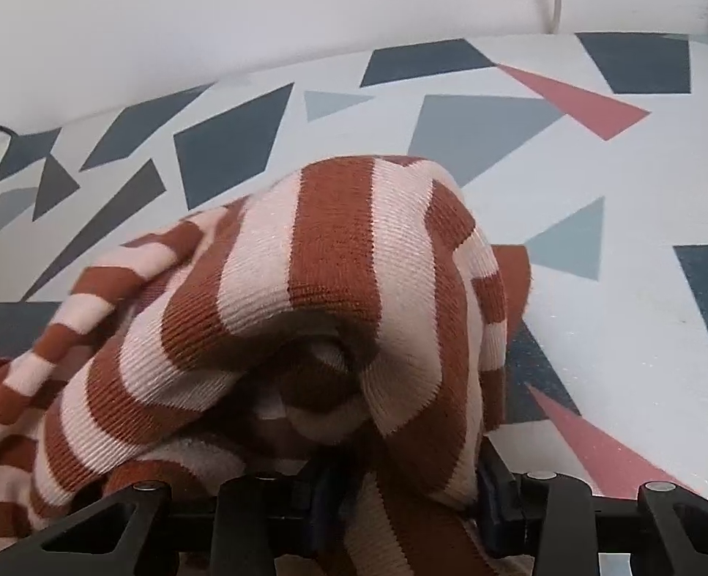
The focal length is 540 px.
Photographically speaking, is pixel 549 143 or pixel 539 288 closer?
pixel 539 288

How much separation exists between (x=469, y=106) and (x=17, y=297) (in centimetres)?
35.8

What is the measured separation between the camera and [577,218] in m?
0.270

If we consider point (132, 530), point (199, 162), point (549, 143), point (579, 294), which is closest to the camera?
point (132, 530)

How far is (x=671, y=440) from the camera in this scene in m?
0.179

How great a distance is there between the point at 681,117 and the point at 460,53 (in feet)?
0.646

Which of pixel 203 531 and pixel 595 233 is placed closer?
pixel 203 531

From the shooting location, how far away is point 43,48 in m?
0.500

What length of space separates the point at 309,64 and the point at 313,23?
0.131 feet

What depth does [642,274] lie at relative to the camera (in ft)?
0.772

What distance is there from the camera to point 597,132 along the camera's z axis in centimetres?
31.7

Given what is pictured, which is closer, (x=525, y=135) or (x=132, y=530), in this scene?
(x=132, y=530)

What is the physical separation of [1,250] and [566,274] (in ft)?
1.469

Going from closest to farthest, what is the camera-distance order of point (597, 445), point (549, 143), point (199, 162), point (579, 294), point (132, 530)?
1. point (132, 530)
2. point (597, 445)
3. point (579, 294)
4. point (549, 143)
5. point (199, 162)

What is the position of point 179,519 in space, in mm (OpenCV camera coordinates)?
(-30, 39, 84)

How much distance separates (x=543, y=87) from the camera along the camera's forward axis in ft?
1.204

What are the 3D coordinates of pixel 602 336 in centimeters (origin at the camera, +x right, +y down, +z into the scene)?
(10.7, 2.0, 21.9)

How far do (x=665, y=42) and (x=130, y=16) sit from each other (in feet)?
1.662

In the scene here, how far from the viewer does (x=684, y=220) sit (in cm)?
25.2

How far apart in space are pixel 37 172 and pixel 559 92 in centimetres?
49.9

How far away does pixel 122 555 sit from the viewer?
0.214ft

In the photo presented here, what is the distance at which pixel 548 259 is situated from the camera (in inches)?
10.08

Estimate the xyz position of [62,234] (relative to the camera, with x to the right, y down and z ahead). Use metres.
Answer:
(-0.233, -0.045, 0.393)
